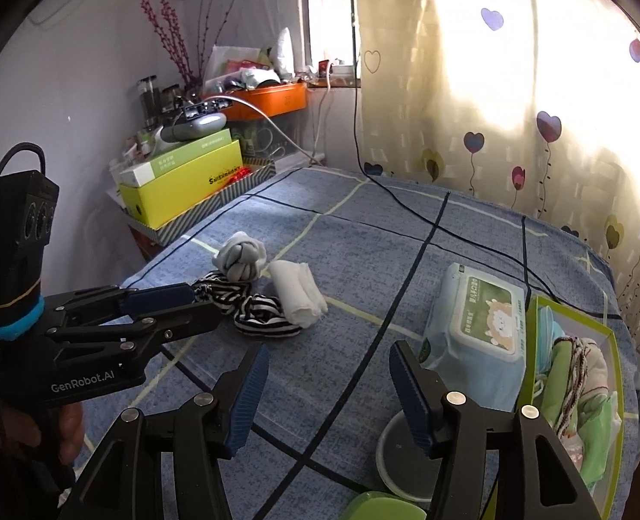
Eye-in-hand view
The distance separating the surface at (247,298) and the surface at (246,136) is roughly 21 inches.
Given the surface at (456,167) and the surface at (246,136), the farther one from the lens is the surface at (246,136).
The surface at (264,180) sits 23 inches from the camera.
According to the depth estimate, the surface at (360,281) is 12 inches from the camera.
